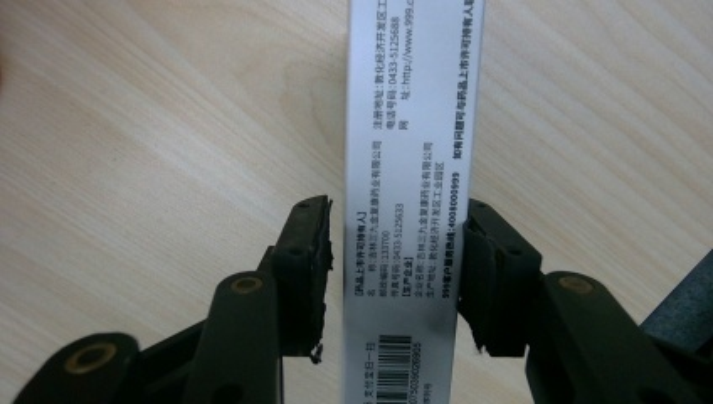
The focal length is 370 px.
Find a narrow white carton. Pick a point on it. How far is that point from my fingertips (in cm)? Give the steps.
Where the fingertips would meet: at (384, 229), depth ≈ 11.2 cm
Narrow white carton: at (414, 37), depth ≈ 7.4 cm
Ahead = object depth - fingertip depth = 7.4 - 11.2 = -3.8 cm
Right of the fingertips ≈ 0.3 cm
Down from the fingertips ≈ -4.2 cm
Distance = √(ahead² + right² + down²) = √((-3.8)² + 0.3² + (-4.2)²) = 5.7 cm
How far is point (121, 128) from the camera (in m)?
0.170
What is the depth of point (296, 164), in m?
0.177
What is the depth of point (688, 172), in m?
0.181
